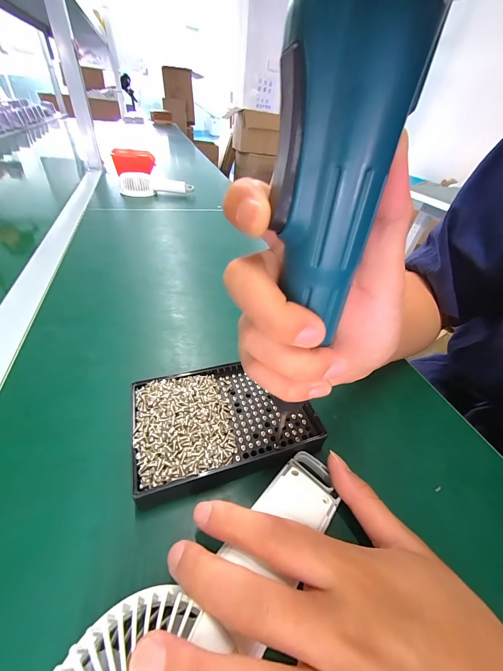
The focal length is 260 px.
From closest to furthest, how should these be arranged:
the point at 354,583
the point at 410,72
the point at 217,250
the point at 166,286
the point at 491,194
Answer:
the point at 410,72
the point at 354,583
the point at 491,194
the point at 166,286
the point at 217,250

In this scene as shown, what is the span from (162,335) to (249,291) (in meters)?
0.213

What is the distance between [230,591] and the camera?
10.9cm

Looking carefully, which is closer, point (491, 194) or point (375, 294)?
point (375, 294)

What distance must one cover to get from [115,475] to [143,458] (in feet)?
0.121

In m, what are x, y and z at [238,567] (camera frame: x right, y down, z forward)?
(-0.006, 0.106, 0.117)

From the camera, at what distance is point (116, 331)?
29.0 cm

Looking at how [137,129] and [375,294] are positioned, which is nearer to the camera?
[375,294]

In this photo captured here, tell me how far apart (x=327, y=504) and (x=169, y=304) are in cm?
27.4

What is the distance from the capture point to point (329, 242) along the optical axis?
97 mm

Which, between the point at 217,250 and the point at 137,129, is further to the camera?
the point at 137,129

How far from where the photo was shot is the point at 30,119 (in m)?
1.272

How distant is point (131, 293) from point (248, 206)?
0.973ft

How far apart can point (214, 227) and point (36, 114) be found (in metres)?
1.619

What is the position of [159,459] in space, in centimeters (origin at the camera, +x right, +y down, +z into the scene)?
(-6.0, 8.1, 16.8)

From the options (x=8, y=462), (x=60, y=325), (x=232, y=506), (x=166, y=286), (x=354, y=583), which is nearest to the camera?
(x=354, y=583)

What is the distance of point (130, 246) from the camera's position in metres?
0.438

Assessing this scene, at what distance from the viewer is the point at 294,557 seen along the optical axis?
122 millimetres

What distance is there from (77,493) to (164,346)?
0.143 m

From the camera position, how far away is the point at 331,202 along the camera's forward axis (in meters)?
0.090

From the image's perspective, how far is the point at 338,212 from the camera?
91mm

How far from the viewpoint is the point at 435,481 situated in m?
0.197

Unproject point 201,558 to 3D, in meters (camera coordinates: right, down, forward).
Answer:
(-0.023, 0.105, 0.121)
